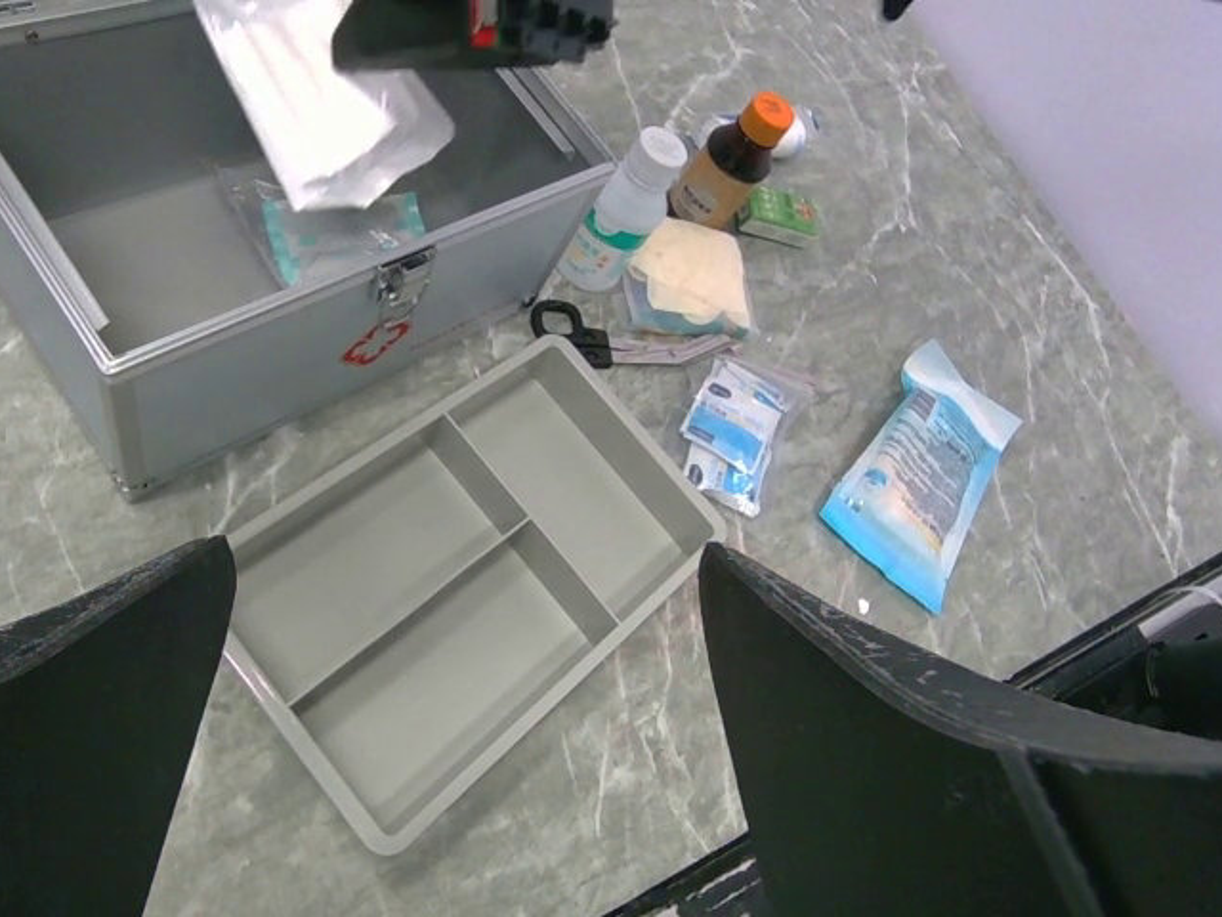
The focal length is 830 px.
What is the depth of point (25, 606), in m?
0.341
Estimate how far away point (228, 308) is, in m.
0.426
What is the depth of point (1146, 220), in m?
0.711
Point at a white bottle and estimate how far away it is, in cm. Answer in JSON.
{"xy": [631, 209], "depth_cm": 45.8}
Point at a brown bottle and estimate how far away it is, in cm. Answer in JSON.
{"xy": [726, 170], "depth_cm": 51.1}
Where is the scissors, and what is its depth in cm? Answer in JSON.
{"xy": [608, 352], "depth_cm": 49.3}
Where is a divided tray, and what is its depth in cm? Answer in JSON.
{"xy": [455, 572], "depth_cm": 40.8}
